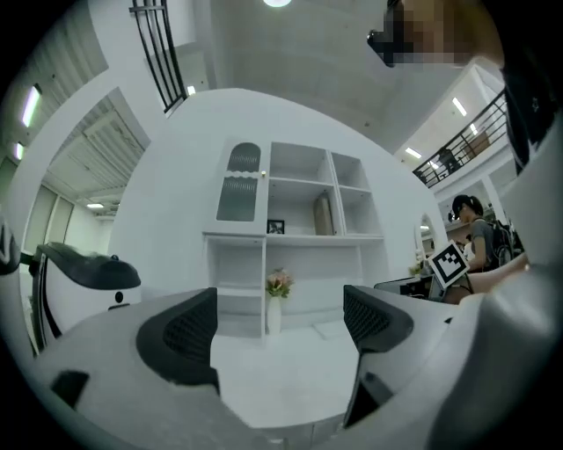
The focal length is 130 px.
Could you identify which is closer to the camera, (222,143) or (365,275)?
(365,275)

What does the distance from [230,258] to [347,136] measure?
1.838 m

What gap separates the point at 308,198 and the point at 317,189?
4.45 inches

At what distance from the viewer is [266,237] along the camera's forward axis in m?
0.619

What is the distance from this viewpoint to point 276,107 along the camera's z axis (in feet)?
4.560

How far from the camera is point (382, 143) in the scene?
3945 millimetres

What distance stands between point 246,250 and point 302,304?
0.477 m

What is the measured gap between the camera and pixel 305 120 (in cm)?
135.2

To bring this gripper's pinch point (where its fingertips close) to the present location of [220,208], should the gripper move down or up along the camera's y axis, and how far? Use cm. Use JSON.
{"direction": "up", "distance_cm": 12.8}

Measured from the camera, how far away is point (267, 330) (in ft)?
1.942

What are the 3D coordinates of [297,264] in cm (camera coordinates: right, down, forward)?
(9.9, 25.8, 81.1)

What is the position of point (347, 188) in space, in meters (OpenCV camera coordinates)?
(0.410, -0.223, 0.763)

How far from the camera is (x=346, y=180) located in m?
1.062

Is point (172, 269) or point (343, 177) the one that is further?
point (343, 177)

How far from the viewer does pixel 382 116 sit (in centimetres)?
329.3

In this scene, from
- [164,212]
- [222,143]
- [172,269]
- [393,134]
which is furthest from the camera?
[393,134]

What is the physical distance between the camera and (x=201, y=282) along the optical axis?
505 millimetres

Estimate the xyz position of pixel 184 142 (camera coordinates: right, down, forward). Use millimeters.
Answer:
(-967, -808, 1016)

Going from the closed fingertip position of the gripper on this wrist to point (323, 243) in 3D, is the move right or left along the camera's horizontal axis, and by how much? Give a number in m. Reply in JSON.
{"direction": "right", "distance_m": 0.239}

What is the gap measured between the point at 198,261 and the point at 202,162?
80.3 centimetres

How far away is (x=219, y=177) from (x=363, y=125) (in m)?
5.747

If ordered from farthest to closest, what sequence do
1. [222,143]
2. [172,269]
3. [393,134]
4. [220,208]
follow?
[393,134]
[222,143]
[172,269]
[220,208]

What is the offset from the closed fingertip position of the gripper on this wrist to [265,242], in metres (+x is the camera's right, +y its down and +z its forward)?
(-0.084, 0.028, 0.484)

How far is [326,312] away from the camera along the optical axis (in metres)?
0.728

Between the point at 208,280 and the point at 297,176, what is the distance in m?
0.936

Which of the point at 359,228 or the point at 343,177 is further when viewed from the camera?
the point at 343,177

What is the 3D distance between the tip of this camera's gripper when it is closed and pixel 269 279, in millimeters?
569
